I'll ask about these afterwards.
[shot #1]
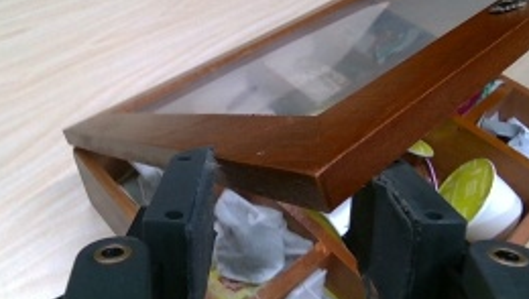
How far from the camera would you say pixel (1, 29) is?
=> about 38.2 cm
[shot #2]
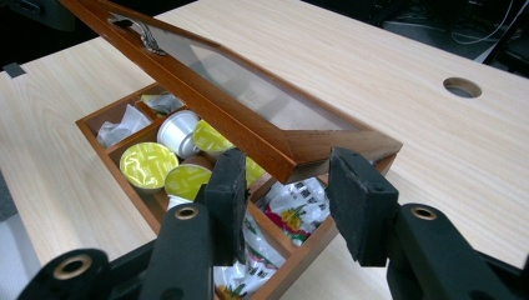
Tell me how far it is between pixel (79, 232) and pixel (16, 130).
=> about 20.2 cm
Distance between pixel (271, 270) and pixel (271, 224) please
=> about 3.4 cm
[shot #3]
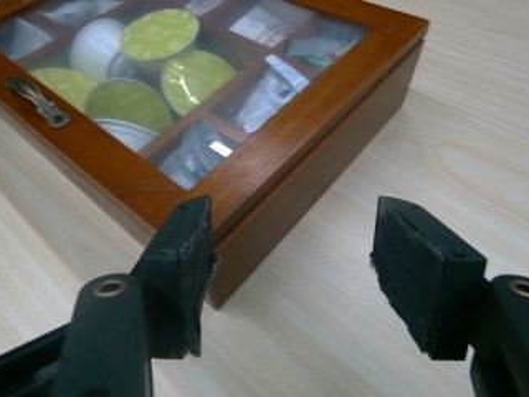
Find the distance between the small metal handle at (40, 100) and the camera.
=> about 18.5 cm
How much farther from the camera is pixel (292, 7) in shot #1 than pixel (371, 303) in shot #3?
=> 26.6 cm
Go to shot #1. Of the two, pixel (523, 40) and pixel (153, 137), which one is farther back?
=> pixel (153, 137)
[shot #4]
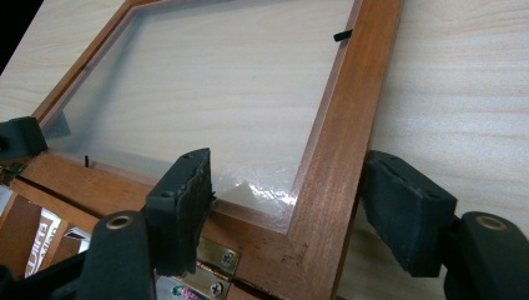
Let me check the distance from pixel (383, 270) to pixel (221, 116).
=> about 12.6 cm
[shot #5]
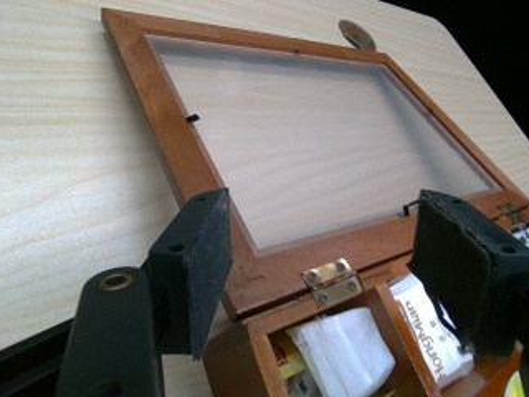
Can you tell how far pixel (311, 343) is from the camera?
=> about 12.9 cm
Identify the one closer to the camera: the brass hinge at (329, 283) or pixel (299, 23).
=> the brass hinge at (329, 283)
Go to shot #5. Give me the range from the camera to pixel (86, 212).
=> about 16.6 cm
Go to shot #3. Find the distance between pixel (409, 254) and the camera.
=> about 8.0 cm
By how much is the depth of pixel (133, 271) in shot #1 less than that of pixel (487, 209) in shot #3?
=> 14.7 cm
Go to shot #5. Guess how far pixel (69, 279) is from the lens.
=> about 14.9 cm
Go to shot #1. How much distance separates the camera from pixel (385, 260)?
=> about 8.2 cm
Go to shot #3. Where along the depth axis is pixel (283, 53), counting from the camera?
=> about 21.7 cm
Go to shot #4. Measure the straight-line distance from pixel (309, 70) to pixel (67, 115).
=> about 25.6 cm
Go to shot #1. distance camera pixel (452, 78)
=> about 9.6 cm
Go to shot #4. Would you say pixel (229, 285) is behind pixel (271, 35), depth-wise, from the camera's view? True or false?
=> false
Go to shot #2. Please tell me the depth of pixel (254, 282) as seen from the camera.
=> about 19.5 cm
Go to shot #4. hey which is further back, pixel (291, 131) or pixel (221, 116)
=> pixel (221, 116)
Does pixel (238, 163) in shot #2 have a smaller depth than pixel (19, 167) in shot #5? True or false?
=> true
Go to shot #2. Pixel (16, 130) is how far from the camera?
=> about 35.0 cm
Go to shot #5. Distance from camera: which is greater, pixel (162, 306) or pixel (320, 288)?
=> pixel (320, 288)
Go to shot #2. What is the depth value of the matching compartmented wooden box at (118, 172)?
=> about 23.9 cm
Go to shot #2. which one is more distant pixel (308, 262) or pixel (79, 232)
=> pixel (79, 232)
